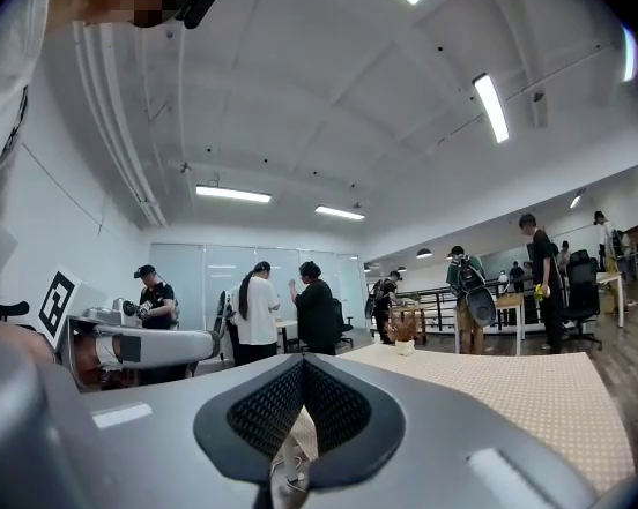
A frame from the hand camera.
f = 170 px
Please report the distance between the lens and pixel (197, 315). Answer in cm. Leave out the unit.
261.3
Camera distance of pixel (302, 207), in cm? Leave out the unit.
455.5
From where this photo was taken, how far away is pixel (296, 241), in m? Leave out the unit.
4.243
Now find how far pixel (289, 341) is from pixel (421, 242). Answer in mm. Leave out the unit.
3589
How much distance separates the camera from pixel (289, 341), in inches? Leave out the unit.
128.6
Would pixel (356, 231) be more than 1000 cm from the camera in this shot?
No.
